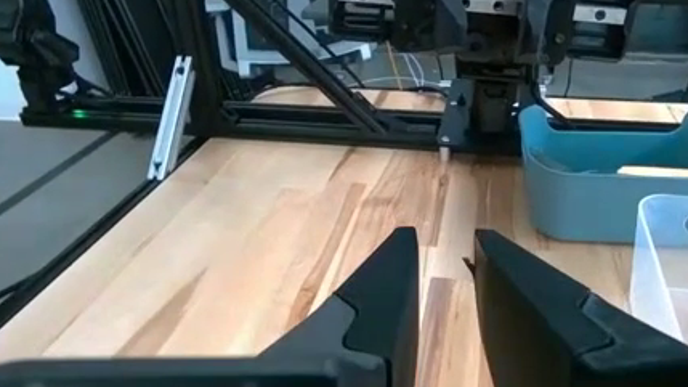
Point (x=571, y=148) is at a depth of 52.0 cm.
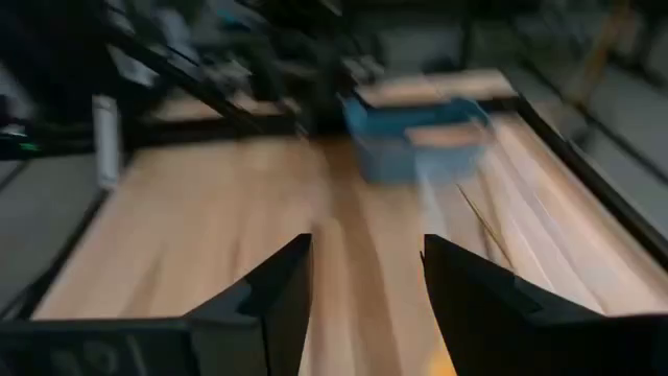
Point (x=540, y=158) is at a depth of 55.1 cm.
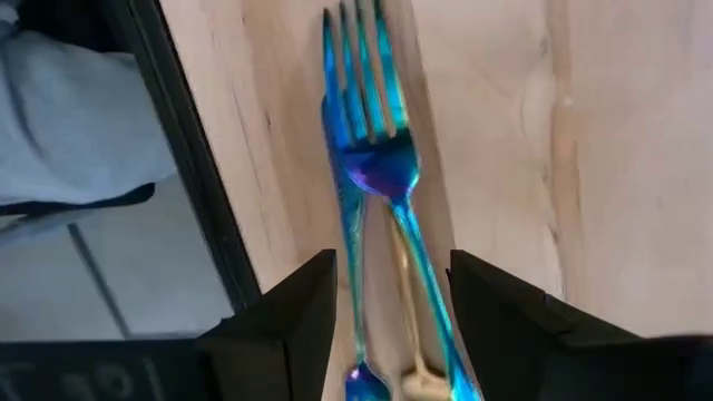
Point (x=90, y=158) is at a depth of 48.5 cm.
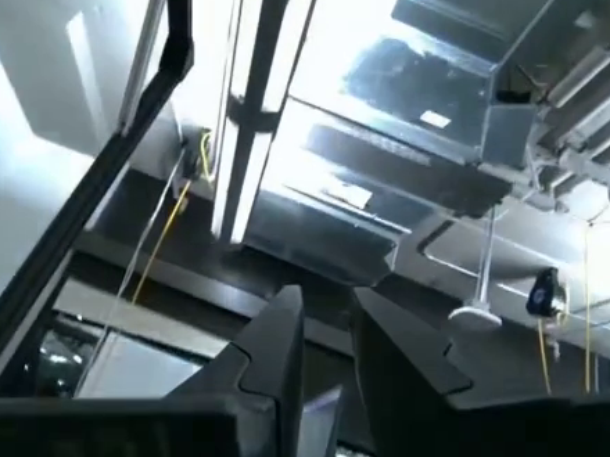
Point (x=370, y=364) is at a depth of 9.3 cm.
